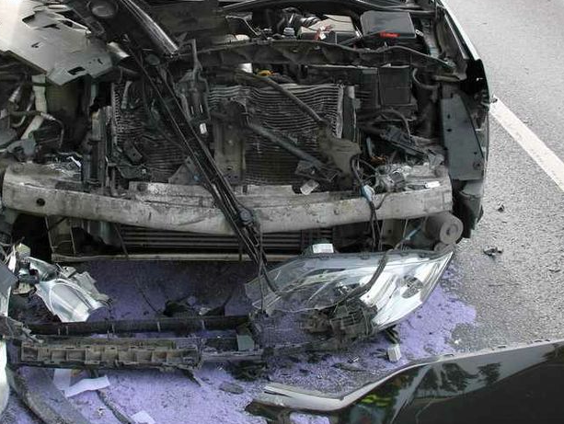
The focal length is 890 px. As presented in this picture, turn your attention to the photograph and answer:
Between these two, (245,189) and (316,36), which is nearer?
(245,189)

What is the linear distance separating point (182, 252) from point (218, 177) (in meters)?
0.42

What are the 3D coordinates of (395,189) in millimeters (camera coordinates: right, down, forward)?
(473, -92, 3688)

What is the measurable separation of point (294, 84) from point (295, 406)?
1758 millimetres

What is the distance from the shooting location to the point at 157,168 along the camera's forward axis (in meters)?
3.81

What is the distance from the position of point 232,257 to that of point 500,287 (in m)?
1.48

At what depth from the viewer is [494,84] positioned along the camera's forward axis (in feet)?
25.6

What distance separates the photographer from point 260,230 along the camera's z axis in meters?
3.58

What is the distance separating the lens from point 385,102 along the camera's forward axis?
3950 millimetres

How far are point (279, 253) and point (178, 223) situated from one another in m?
0.52

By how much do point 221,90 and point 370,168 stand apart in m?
0.75

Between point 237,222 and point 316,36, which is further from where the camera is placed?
point 316,36

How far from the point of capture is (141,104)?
378 cm

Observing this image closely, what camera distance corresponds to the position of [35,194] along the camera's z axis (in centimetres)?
356

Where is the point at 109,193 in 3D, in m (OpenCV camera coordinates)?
(-0.69, -0.08, 3.61)

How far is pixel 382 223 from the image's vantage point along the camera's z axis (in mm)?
3810

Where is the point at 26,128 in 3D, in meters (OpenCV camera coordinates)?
(-1.12, -0.37, 3.92)

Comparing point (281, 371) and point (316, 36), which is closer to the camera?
point (281, 371)

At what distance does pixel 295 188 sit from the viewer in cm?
377

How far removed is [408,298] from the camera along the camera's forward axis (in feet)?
11.8

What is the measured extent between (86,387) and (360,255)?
1200mm
